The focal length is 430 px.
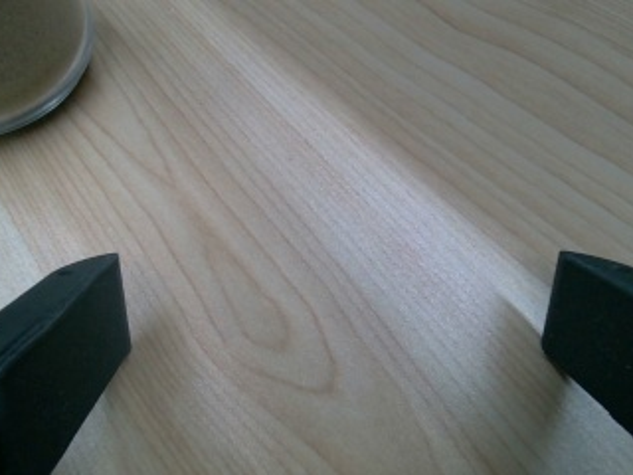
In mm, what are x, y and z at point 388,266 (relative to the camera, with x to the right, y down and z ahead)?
(11, 4, 66)

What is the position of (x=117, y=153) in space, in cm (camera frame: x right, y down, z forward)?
(-3.4, -1.4, 7.2)

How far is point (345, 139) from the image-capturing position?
7.6 centimetres

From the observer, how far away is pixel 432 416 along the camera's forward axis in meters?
0.057

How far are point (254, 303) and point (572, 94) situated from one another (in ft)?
0.236

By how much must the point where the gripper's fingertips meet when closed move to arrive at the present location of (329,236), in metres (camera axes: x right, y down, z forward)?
(-0.001, -0.009, -0.045)

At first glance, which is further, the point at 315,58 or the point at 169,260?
the point at 315,58

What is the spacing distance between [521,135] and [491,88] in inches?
0.47

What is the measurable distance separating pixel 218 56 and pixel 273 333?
0.183ft

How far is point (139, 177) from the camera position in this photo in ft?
0.229

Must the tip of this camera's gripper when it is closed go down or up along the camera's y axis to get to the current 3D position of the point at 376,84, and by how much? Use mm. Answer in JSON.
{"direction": "up", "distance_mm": 38}

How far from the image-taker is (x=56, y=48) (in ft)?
0.230

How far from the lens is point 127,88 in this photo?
0.078m

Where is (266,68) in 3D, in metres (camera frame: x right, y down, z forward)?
(-0.010, -0.033, 0.082)

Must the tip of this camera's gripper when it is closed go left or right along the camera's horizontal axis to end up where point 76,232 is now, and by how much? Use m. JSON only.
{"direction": "left", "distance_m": 0.040}

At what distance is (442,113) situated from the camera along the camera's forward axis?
0.080 metres

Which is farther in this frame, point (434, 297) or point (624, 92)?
point (624, 92)

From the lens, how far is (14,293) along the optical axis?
0.197ft

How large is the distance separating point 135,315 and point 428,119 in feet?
0.195

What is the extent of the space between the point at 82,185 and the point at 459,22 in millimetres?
81

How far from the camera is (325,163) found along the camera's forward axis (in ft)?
0.240

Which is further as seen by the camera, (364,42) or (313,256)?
(364,42)

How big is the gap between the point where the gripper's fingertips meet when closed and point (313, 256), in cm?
4.8

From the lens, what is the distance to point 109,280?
0.154 ft

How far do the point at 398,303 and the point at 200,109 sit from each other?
4.8 cm
